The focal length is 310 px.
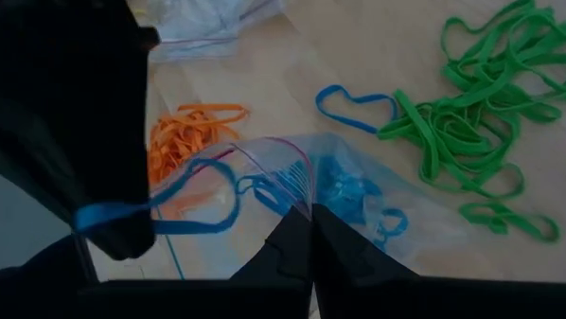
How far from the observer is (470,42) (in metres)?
0.240

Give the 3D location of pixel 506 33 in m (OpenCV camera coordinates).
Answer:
(0.164, -0.092, 0.228)

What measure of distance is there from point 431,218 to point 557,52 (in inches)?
5.48

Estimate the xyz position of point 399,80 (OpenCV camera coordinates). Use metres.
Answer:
(0.097, -0.066, 0.259)

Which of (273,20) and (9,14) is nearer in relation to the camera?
(9,14)

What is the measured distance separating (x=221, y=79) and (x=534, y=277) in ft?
1.045

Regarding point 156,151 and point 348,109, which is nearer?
point 348,109

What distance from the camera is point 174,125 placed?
33.5cm

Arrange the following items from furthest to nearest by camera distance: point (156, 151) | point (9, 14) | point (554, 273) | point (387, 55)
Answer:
point (156, 151), point (387, 55), point (554, 273), point (9, 14)

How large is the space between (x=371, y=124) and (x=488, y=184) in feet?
0.316

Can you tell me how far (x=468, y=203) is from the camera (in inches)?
8.85

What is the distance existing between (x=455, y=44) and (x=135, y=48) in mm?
239

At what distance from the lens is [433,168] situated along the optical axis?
23.0 cm

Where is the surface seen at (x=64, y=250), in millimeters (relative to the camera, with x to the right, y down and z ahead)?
(-303, 126, 415)

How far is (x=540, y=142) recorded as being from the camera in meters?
0.213

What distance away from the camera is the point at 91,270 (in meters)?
0.387

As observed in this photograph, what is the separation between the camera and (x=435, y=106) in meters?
0.228

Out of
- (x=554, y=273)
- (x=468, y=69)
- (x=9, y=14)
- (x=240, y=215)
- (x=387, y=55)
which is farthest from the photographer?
(x=240, y=215)

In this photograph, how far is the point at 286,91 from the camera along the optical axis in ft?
0.997

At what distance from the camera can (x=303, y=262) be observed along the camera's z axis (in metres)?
0.064

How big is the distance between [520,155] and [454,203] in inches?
2.10

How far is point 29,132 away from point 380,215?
8.80 inches

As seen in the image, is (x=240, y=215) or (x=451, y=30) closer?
(x=451, y=30)
